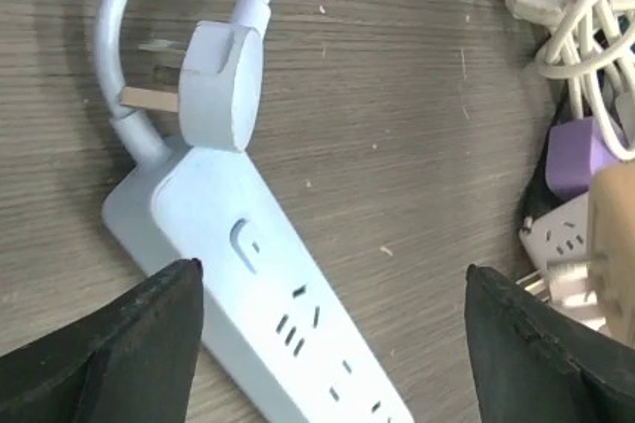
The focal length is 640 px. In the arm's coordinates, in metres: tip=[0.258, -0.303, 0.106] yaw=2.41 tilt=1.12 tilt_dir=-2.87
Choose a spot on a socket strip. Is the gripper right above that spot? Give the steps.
Socket strip: at (189, 210)
Spot straight below the gripper: (128, 253)
Offset right in the image ≈ 0.002 m
Offset up in the image ≈ 0.015 m
Image right, in the arm's axes = (cos(yaw), sin(yaw)) = (cos(2.41), sin(2.41)) = (-0.744, 0.668)
Image up, in the arm's axes = (-sin(yaw), cos(yaw)) = (-0.668, -0.744)
Move = offset right * image right + offset up * image up = 0.002 * (-0.744, 0.668) + 0.015 * (-0.668, -0.744) = (-0.012, -0.010) m
Goal = tip + move = (0.258, -0.303) + (-0.012, -0.010) = (0.246, -0.313) m
Distance to move = sqrt((-0.012)^2 + (-0.010)^2) = 0.016 m
Lined up (within 0.02 m)? 0.016 < 0.02, so yes
